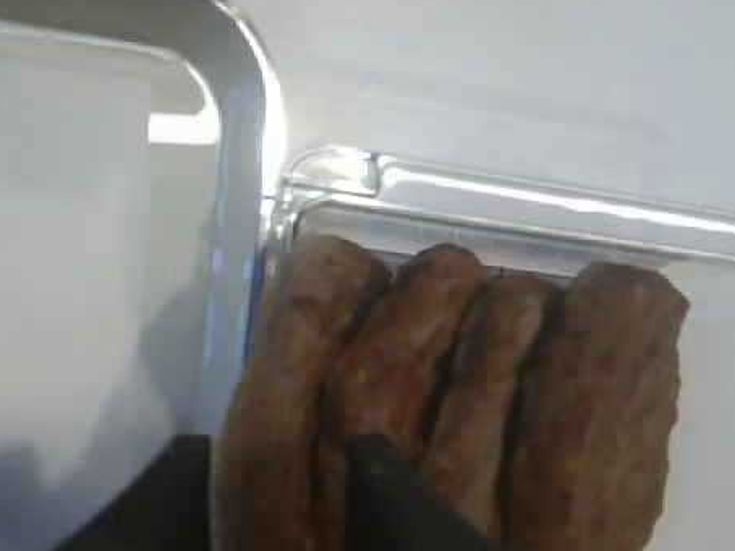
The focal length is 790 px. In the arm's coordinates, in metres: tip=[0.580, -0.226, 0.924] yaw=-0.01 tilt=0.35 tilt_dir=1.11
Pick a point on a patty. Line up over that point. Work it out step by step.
Patty: at (329, 282)
Going straight down, the gripper lands at: (263, 464)
Gap right in the picture ~ 0.014 m
Gap up in the picture ~ 0.033 m
Picture right, in the arm's axes = (cos(yaw), sin(yaw)) = (cos(-0.01), sin(-0.01)) = (1.000, -0.010)
Picture up, in the arm's axes = (-sin(yaw), cos(yaw)) = (0.010, 1.000)
Move = gap right * picture right + gap up * picture up = 0.014 * (1.000, -0.010) + 0.033 * (0.010, 1.000) = (0.014, 0.033) m
New position = tip + move = (0.580, -0.226) + (0.014, 0.033) = (0.594, -0.193) m
Length of the move = sqrt(0.014**2 + 0.033**2) = 0.036 m
Lined up before the move (within 0.02 m)? 0.036 >= 0.02, so no
